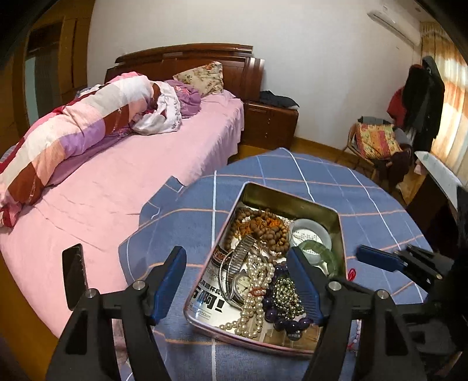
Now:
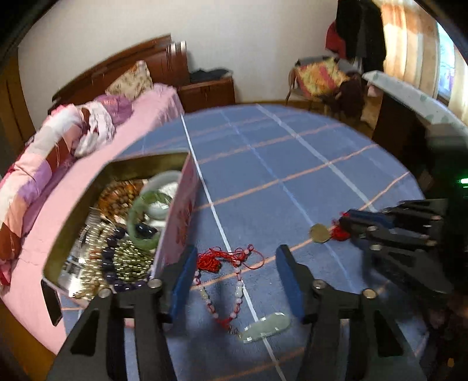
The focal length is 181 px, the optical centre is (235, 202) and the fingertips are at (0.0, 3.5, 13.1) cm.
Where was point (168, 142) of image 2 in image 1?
[286, 179]
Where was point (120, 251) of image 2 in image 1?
[279, 288]
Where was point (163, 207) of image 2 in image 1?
[312, 254]
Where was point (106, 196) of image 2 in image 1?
[250, 223]
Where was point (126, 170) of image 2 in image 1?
[253, 194]
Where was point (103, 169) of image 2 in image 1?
[244, 189]
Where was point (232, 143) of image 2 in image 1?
[342, 205]
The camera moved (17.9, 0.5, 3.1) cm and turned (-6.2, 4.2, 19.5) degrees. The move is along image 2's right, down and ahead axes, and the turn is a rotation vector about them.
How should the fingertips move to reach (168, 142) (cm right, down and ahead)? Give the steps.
Same point in image 1: (286, 179)
Lens distortion: too large to triangulate
Depth by eye: about 31.2 cm
Right of the camera: about -12.7 cm
Down from the camera: about -11.2 cm
Offset = (right, down, depth) - fingertips = (-12.7, -11.2, 31.2) - (0.0, 3.5, 13.1) = (-12.7, -14.7, 18.1) cm
Between the fingers? no
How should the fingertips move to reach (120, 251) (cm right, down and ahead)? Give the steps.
Same point in image 1: (279, 288)
Lens distortion: too large to triangulate
Depth by eye: about 15.3 cm
Right of the camera: about -11.8 cm
Down from the camera: about 5.0 cm
Offset = (right, down, depth) - fingertips = (-11.8, 5.0, 15.3) - (0.0, 3.5, 13.1) = (-11.8, 1.5, 2.2) cm
Between the fingers? no
